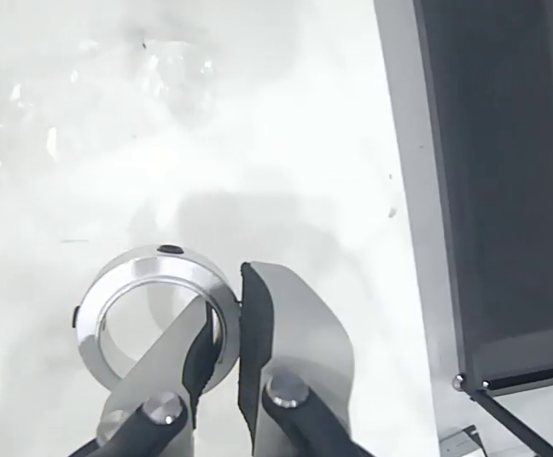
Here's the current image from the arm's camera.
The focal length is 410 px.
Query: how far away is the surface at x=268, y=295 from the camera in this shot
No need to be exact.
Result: About 11 cm
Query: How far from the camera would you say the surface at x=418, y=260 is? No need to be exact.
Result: About 81 cm
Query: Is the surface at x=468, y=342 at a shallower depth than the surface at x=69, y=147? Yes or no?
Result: No
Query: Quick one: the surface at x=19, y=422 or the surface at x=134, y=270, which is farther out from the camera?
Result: The surface at x=19, y=422
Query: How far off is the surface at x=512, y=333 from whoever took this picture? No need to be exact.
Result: About 78 cm
